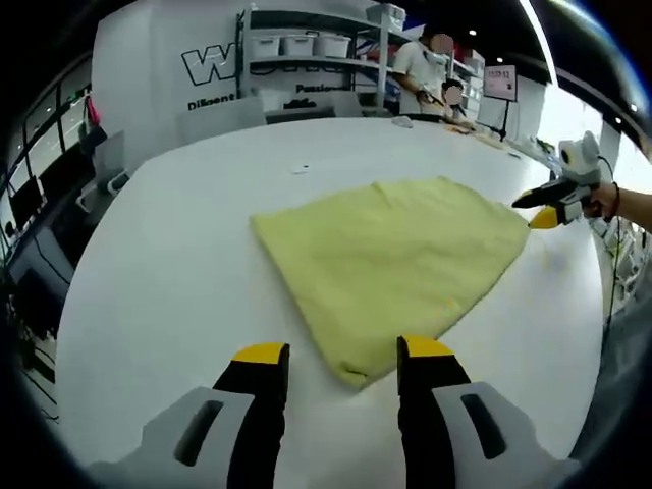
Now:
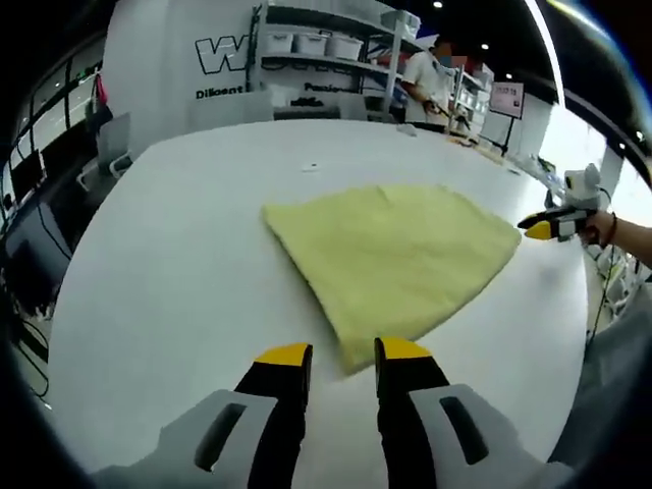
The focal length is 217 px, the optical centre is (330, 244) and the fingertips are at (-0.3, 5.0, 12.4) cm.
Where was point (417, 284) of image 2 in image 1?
[419, 289]
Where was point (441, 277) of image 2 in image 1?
[446, 278]
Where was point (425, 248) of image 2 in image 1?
[428, 246]
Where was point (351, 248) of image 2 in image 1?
[346, 253]
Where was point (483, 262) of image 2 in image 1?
[491, 256]
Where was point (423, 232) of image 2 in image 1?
[425, 229]
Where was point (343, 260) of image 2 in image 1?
[337, 268]
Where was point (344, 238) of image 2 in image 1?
[338, 244]
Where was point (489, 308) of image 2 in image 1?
[500, 307]
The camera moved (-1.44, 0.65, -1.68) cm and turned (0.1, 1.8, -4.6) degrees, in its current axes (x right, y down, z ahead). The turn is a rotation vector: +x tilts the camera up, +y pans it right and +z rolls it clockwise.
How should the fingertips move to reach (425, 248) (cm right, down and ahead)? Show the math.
Match in image 1: (428, 246)
Lens distortion: small
With the camera's turn undone = (428, 246) rotated by (-0.1, -1.8, 4.6) degrees = (419, 254)
Disparity in x = 419 − 425 = -6 px, too small to triangulate
Depth by eye ≈ 23.4 cm
Right of the camera ≈ 10.9 cm
Down from the camera ≈ 0.4 cm
From the fingertips = (right, down, depth) − fingertips = (10.9, 0.4, 23.4) − (-0.3, 5.0, 12.4) = (11.2, -4.6, 11.0) cm
Is that point where the fingertips would close? no
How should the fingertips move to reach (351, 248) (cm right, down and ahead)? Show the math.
Match in image 1: (346, 253)
Lens distortion: small
With the camera's turn undone = (346, 253) rotated by (-0.1, -1.8, 4.6) degrees = (338, 254)
Disparity in x = 338 − 351 = -13 px
Pixels from centre = 338 − 330 = 8 px
Depth = (focal length × move right − pixels from centre × move ahead) / disparity = (217 × (-1.44) − 8 × (-1.68)) / (-13) = (-312.48 − (-13.44)) / (-13) = -299.04 / (-13) = 23.0 cm
Right of the camera = (x − centre x) × depth / focal length = (351 − 330) × 23.0 / 217 = 2.2 cm
Down from the camera = (y − centre y) × depth / focal length = (248 − 244) × 23.0 / 217 = 0.4 cm
From the fingertips = (right, down, depth) − fingertips = (2.2, 0.4, 23.0) − (-0.3, 5.0, 12.4) = (2.5, -4.6, 10.6) cm
Is that point where the fingertips would close? no
